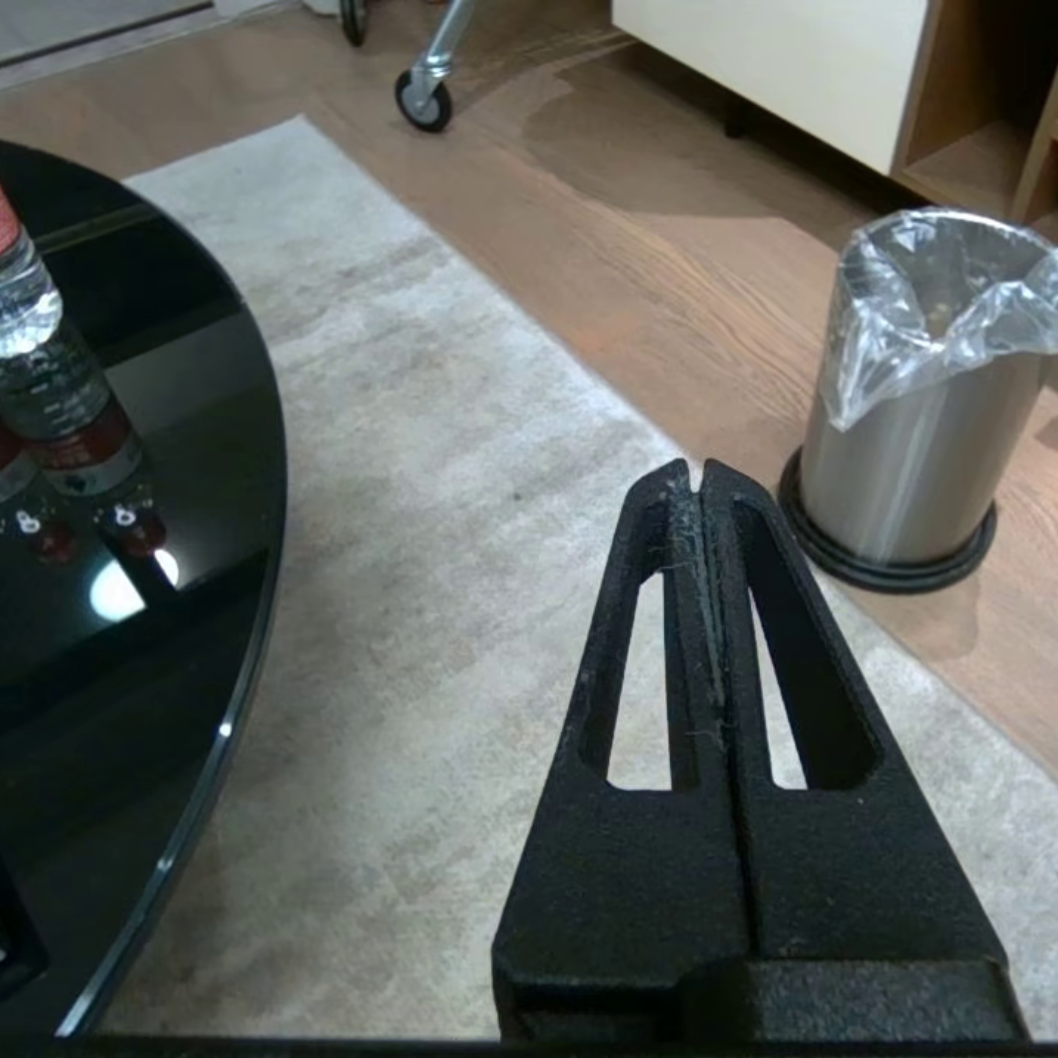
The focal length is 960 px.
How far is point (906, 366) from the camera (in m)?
0.714
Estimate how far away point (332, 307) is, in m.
1.276
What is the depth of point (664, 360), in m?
1.212
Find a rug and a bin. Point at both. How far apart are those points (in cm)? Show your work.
Rug: pixel (471, 447), depth ~ 110.3 cm
Bin: pixel (970, 326), depth ~ 69.1 cm
Difference across the image ~ 42.3 cm
Depth difference = 110.3 - 69.1 = 41.2 cm
Straight-line distance = sqrt(difference across the image**2 + depth difference**2) = sqrt(42.3**2 + 41.2**2) = 59.0 cm
